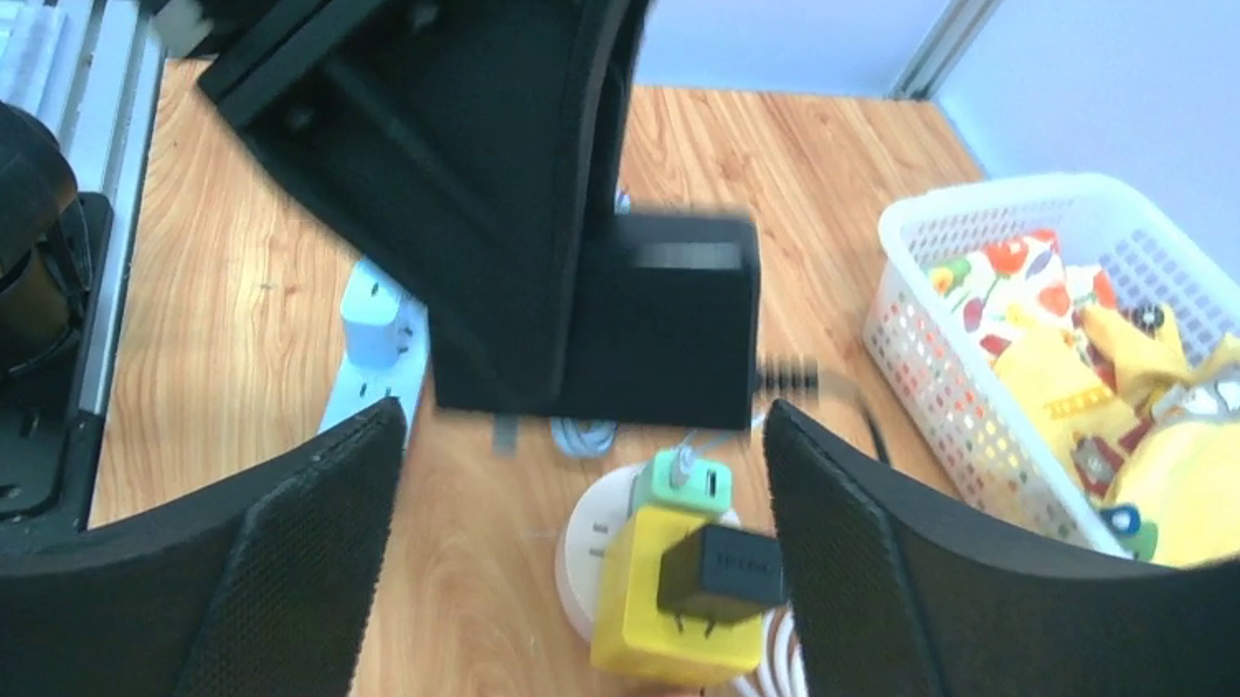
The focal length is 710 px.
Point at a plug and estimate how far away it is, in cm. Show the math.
Position in the image: (682, 483)
Edges: (640, 477), (732, 485)
Size in pixels = sqrt((732 - 640)**2 + (485 - 477)**2) = 92 px
Actual size ~ 4.5 cm
Depth = focal length * actual size / size in pixels = 710 * 4.5 / 92 = 34.7 cm
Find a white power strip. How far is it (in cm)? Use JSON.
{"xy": [382, 372], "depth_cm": 38.5}
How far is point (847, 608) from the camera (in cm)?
9.4
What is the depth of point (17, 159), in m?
0.286
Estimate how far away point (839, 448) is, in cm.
11.2
